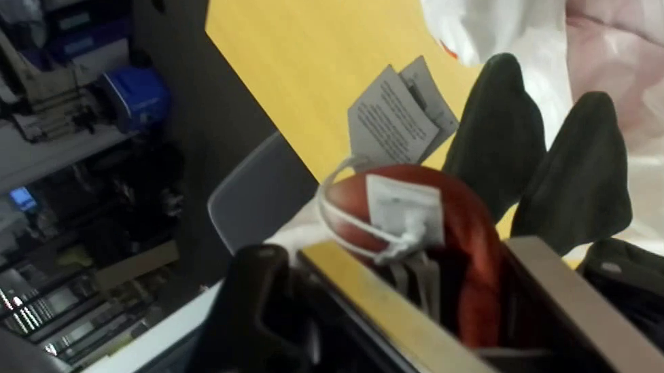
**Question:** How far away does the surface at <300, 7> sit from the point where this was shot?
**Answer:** 0.65 meters

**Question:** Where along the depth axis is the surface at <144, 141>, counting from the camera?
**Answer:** 5.35 meters

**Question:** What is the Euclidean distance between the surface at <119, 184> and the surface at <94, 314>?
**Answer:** 1.92 meters

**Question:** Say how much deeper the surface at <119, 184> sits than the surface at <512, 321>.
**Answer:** 5.30 meters

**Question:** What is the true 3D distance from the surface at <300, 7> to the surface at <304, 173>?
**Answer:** 0.34 meters

